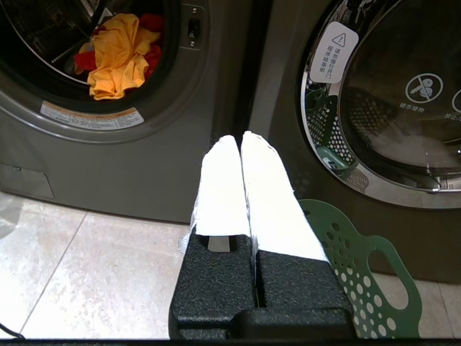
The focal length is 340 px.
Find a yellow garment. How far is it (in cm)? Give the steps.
Pixel: (123, 42)
Opposite edges: (105, 99), (133, 15)
Size in the image = √((133 − 105)² + (99 − 15)²) = 89 px
Real size ≈ 20.0 cm
Depth = focal length × real size / size in the image = 340 × 20.0 / 89 = 76.4 cm
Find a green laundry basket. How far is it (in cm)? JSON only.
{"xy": [383, 321], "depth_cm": 57.6}
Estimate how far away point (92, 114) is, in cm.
77.6
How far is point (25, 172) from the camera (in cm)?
90.4
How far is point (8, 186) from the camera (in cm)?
96.5
